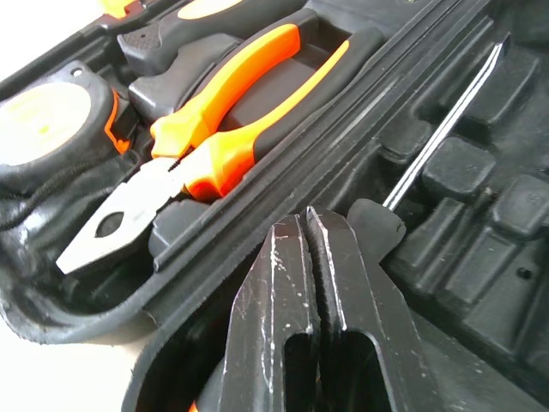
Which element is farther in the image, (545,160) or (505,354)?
(545,160)

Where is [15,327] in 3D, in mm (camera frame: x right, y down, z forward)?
(-64, 29, 82)

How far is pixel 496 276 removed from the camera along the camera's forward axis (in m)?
0.097

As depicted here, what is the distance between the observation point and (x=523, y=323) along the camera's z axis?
91mm

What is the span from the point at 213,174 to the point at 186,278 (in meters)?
0.033

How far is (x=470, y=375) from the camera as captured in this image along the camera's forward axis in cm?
8.7

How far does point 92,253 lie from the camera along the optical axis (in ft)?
0.314

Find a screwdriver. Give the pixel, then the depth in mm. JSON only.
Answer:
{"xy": [445, 124], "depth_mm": 118}

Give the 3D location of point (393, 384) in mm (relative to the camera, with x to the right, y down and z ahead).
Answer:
(16, 24, 46)

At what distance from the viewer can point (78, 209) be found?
0.365ft

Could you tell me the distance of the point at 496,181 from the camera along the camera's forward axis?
0.110 meters

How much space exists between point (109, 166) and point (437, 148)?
11.3 cm

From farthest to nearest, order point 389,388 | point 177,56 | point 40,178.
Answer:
1. point 177,56
2. point 40,178
3. point 389,388

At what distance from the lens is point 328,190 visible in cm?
10.6

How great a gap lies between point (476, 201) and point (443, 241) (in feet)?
0.059

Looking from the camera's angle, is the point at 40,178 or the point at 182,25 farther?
the point at 182,25

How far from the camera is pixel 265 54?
13.2 centimetres
